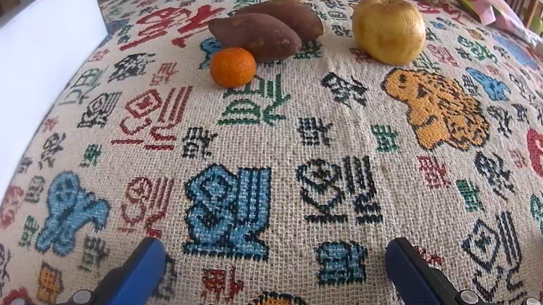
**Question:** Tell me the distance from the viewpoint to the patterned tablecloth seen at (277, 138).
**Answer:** 151 millimetres

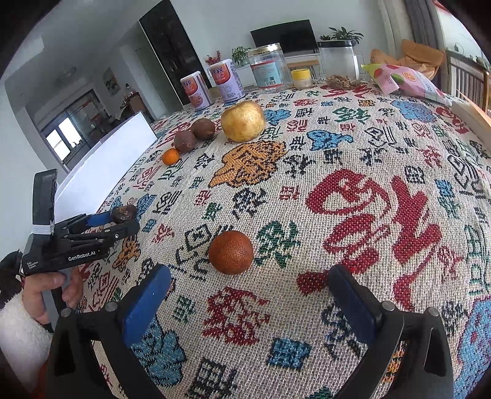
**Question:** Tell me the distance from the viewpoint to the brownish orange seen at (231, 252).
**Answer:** 120 millimetres

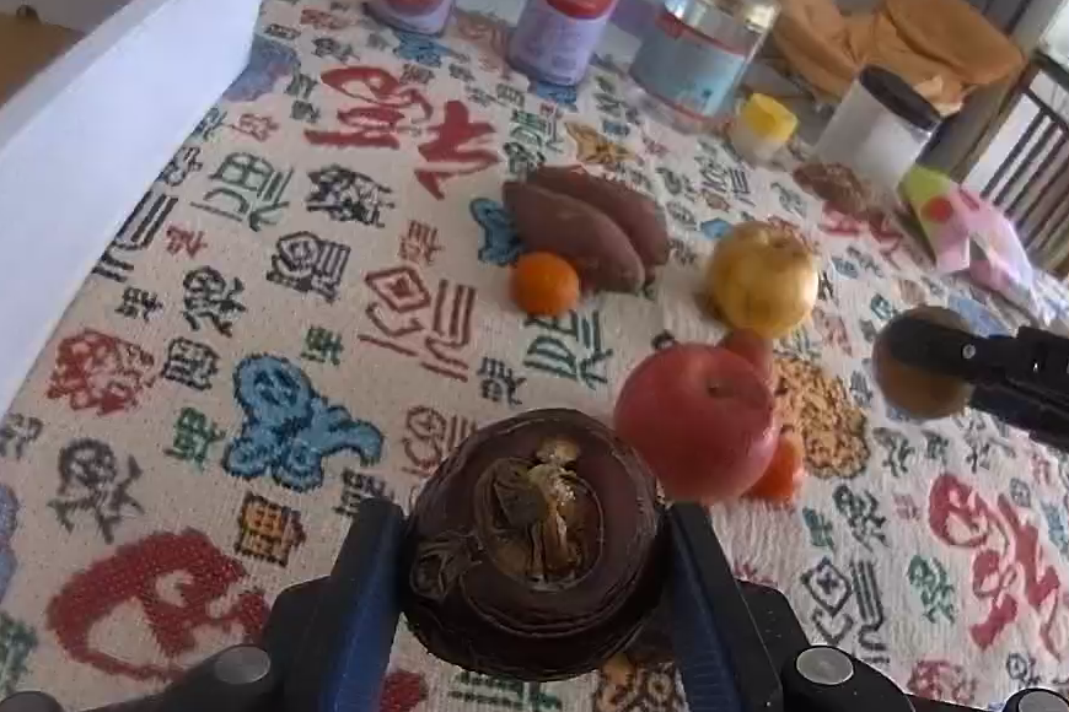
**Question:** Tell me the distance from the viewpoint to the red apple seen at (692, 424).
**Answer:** 276 millimetres

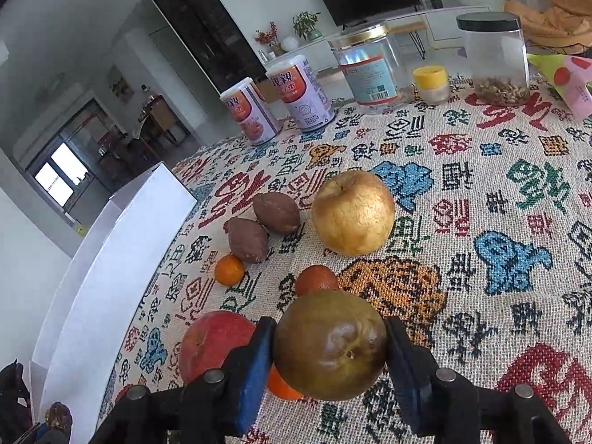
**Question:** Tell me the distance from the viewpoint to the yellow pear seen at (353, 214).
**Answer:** 174 millimetres

